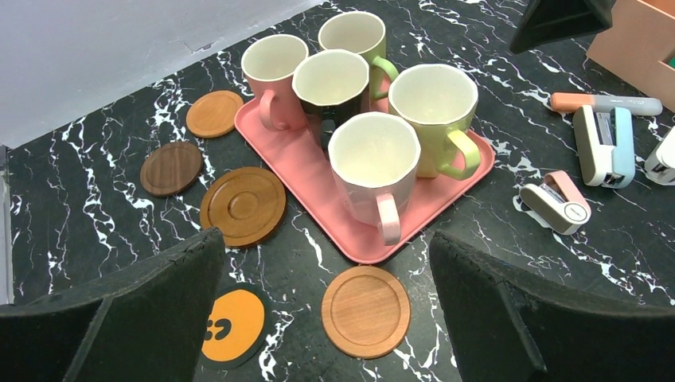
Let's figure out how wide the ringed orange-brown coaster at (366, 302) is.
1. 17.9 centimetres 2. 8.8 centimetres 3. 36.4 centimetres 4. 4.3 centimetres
2
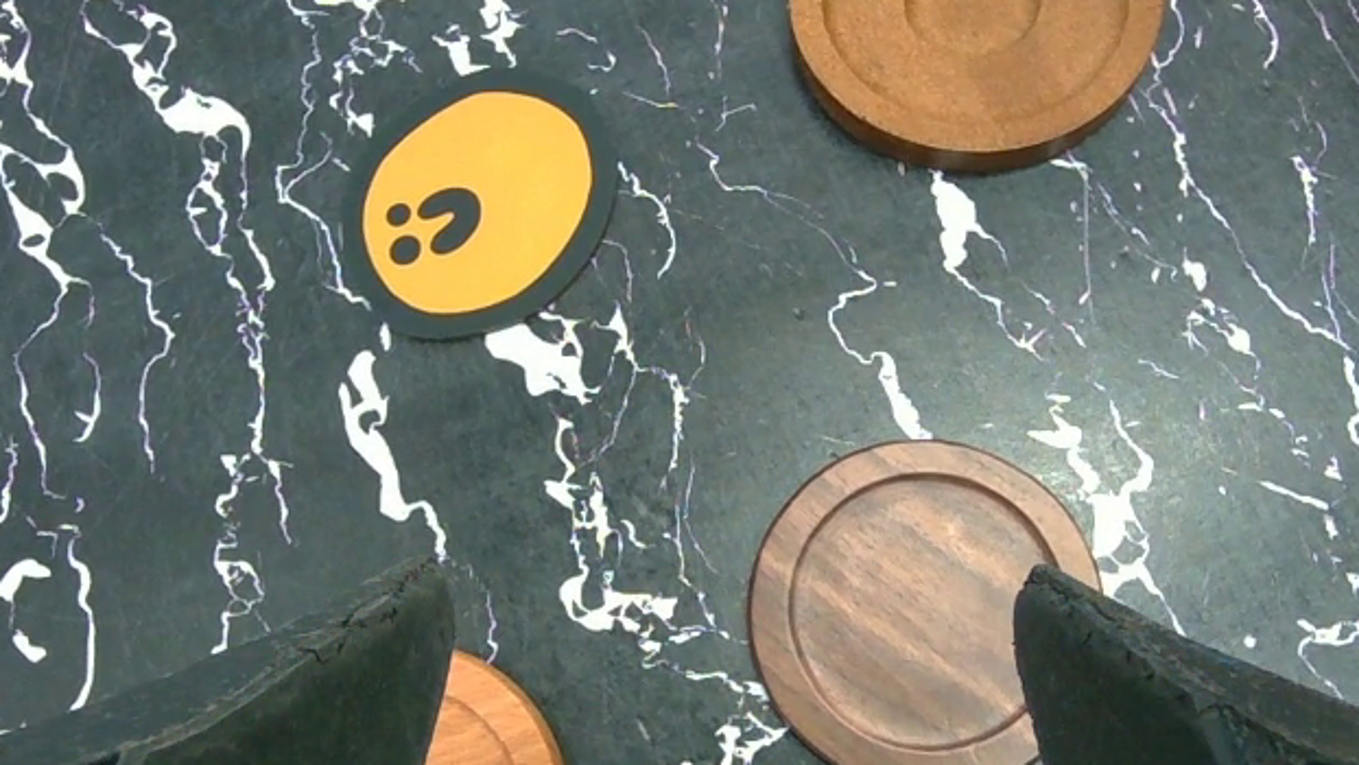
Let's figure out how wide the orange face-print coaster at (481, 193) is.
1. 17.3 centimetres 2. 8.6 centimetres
2
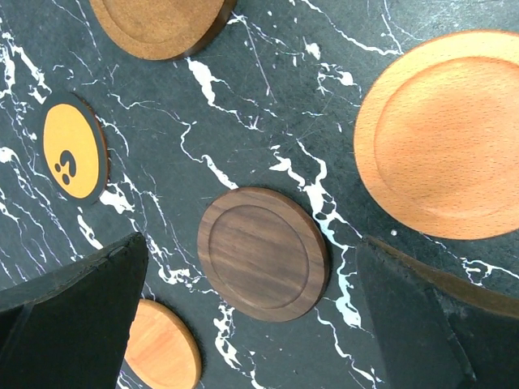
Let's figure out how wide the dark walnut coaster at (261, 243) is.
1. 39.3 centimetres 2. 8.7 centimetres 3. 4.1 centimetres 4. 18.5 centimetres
2
